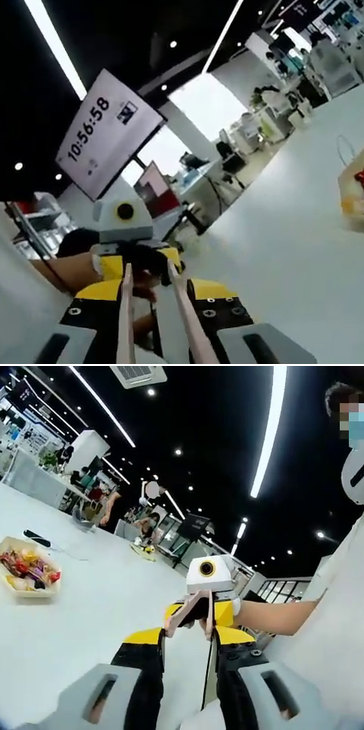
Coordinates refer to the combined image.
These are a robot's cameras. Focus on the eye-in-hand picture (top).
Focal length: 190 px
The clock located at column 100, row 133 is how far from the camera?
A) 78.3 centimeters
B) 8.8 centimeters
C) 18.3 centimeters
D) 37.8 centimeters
A
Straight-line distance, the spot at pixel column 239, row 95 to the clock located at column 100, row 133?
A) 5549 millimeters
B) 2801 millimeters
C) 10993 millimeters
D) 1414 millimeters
A
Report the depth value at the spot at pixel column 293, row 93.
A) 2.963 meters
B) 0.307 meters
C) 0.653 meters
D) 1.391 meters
A
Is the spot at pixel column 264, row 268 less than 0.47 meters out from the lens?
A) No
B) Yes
B
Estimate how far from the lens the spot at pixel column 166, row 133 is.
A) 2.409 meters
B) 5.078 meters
B
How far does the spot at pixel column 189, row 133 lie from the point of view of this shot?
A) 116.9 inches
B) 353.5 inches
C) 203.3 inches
C
